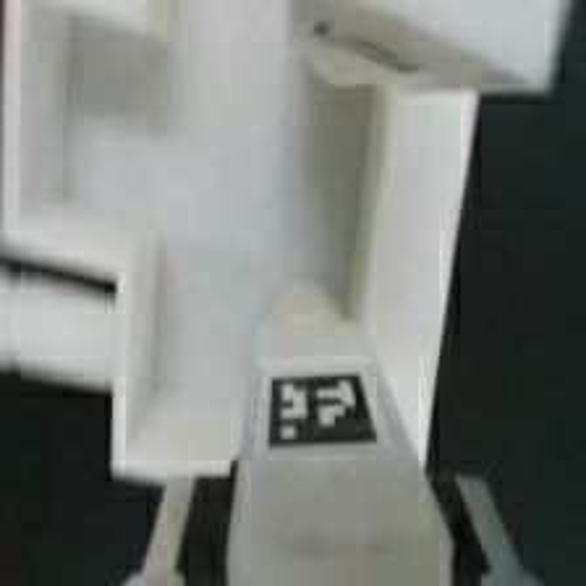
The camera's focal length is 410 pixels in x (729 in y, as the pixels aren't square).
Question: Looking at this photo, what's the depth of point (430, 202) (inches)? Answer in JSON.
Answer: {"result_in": 4.4}

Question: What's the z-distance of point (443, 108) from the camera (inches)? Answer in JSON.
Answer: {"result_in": 4.3}

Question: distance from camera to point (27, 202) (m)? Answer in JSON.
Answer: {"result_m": 0.113}

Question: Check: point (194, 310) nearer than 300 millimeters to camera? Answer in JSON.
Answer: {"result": true}

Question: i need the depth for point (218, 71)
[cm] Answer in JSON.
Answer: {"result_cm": 13.1}

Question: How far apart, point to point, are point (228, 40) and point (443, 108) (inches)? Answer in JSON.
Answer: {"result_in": 2.6}

